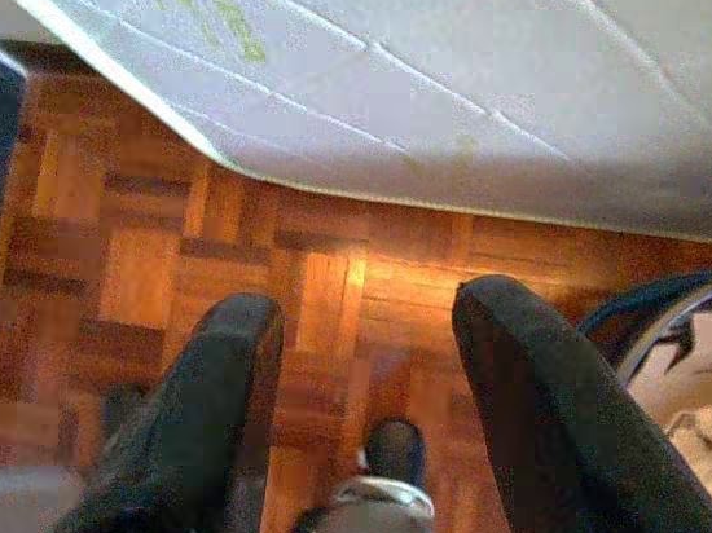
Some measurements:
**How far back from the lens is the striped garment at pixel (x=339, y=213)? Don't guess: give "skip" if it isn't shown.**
skip

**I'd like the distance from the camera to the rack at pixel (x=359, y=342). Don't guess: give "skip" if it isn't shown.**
skip

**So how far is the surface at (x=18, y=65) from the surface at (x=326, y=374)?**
Somewhere around 62.8 cm.

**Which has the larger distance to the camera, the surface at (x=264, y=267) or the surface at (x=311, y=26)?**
That would be the surface at (x=264, y=267).

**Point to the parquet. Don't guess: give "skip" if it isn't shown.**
(x=150, y=267)

